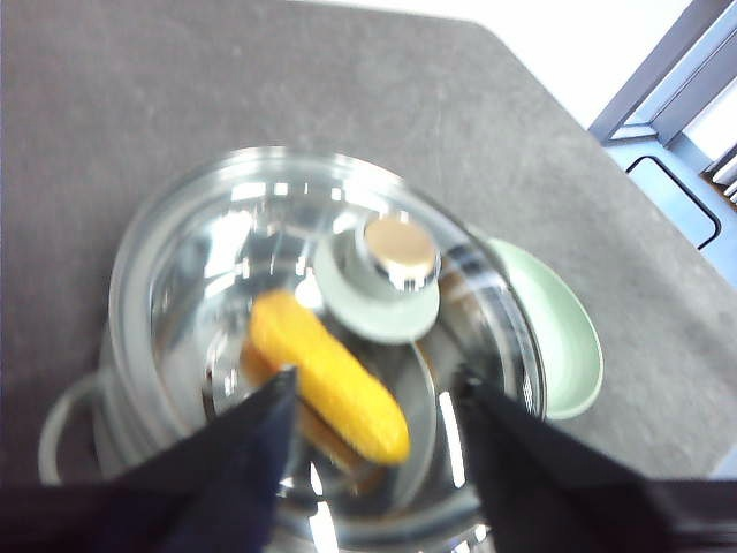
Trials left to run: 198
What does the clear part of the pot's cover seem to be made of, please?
Clear glass
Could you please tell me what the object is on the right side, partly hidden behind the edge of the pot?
It is a pale green bowl or shallow dish.
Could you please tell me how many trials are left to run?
There are 198 trials left to run.
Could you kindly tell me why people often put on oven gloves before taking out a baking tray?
They wear them to protect their hands from being burned by the hot tray.
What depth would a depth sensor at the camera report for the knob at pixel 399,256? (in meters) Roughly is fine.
0.25
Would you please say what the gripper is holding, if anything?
Nothing, as far as can be seen
